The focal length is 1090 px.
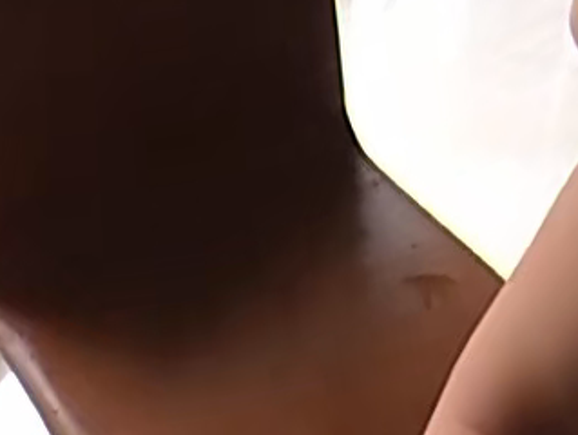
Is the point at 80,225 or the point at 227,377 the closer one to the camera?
the point at 227,377

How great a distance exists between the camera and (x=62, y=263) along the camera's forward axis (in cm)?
96.3

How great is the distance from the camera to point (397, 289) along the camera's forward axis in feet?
2.825

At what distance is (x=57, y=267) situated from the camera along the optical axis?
96.2 cm

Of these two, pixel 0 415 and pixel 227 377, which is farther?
pixel 0 415

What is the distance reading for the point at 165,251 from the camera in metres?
0.991

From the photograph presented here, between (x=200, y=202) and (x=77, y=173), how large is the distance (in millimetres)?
121

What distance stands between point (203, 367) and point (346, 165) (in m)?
0.272

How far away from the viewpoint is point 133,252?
97.9cm

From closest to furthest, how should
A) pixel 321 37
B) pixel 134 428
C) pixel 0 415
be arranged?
pixel 134 428
pixel 321 37
pixel 0 415

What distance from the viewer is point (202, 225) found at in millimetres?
996

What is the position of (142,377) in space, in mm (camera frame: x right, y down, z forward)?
(-110, 120, 821)

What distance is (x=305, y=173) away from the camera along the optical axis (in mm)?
1001

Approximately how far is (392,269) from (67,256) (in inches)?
11.41

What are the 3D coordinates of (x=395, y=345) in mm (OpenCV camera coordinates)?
(78, 95, 828)

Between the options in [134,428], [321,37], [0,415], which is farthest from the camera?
[0,415]

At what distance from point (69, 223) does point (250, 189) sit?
0.167 m

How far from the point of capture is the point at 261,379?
81.9cm

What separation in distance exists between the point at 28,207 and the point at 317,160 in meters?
0.265

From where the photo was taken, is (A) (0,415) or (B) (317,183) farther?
(A) (0,415)

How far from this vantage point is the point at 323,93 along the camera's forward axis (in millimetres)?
973

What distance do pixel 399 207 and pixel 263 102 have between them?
0.490ft

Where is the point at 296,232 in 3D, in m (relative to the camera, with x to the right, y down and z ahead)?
(0.006, 0.014, 1.023)
